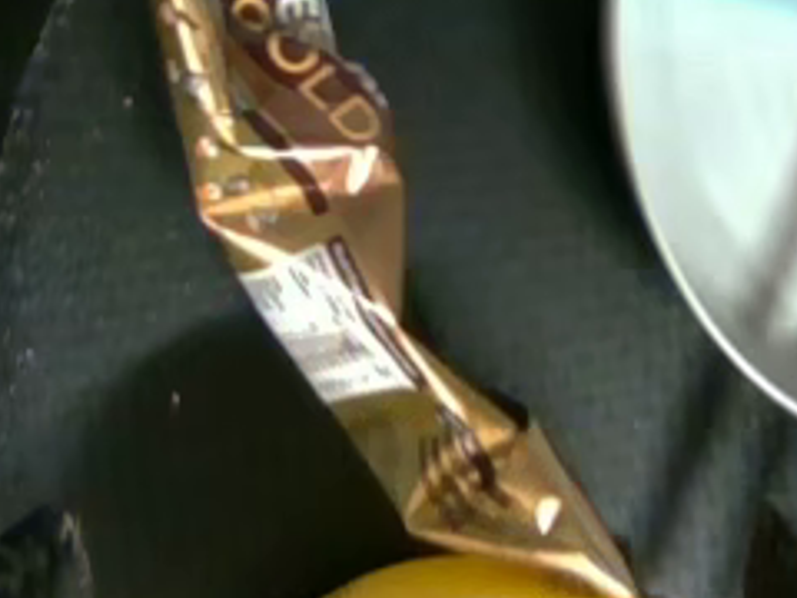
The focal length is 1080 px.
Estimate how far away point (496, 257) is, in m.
0.216
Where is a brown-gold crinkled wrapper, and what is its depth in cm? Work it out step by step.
Pixel: (283, 121)
Edge pixels: (231, 261), (401, 179)
Apparent span = sqrt((401 - 231)^2 + (261 - 179)^2) = 189 px
Physical span ≈ 3.3 cm
Distance = focal length * physical span / apparent span = 1080 * 3.3 / 189 = 18.9 cm
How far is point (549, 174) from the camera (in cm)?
21.8
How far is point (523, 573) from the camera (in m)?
0.201
